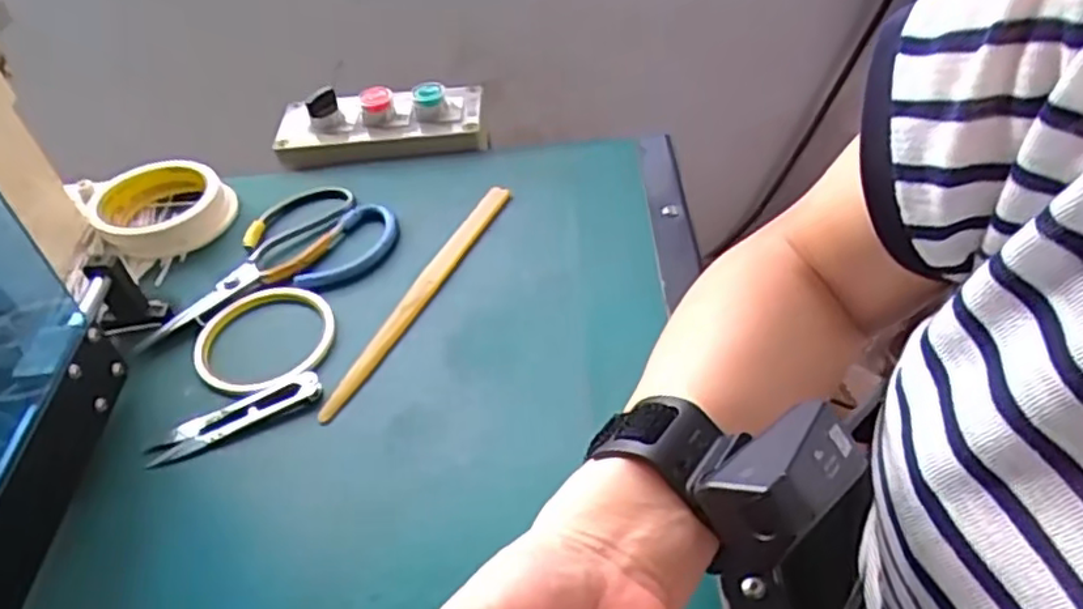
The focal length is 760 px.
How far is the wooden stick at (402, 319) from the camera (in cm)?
51.5
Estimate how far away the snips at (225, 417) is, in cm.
45.0
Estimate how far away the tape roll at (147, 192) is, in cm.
59.0
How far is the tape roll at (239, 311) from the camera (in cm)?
49.9
